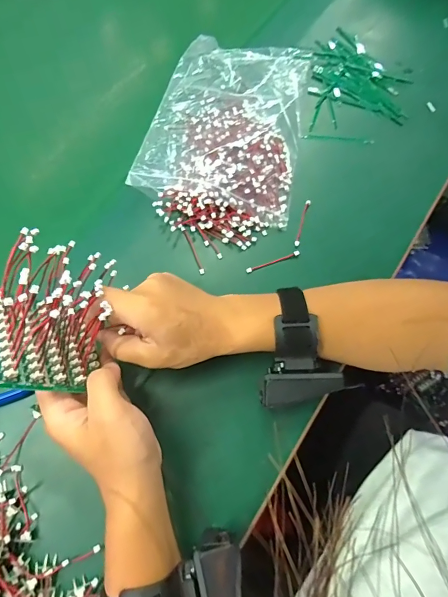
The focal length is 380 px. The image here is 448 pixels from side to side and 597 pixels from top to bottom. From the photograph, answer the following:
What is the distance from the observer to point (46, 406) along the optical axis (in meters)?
0.273

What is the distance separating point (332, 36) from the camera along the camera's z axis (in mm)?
504

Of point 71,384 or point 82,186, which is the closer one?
point 71,384

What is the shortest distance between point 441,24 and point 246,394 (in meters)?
0.555

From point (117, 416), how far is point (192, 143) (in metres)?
0.313

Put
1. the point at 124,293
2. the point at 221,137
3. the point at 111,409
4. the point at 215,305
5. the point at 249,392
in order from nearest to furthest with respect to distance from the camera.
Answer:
the point at 111,409, the point at 124,293, the point at 215,305, the point at 249,392, the point at 221,137

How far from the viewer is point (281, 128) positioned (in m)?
0.456

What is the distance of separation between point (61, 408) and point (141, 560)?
11.5cm

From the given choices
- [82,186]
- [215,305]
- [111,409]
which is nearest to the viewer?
[111,409]

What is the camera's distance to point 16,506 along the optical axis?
316 mm

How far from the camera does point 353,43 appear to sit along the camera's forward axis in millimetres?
499

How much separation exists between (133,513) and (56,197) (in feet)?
3.169

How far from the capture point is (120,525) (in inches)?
10.26

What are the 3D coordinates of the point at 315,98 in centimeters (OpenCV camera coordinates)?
(11.1, -24.5, 46.8)

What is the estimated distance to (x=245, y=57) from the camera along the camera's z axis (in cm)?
48.0

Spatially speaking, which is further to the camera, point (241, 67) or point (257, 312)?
point (241, 67)

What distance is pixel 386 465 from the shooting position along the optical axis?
46.3 cm

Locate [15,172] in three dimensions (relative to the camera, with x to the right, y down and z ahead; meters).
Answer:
(-0.530, -0.320, 0.973)

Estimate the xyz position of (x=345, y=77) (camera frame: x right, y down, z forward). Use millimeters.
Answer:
(152, -277, 479)

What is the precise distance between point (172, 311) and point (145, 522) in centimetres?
14.7

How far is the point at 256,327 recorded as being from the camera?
0.311 meters

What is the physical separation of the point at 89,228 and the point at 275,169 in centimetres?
83.5

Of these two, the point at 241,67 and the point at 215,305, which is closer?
the point at 215,305
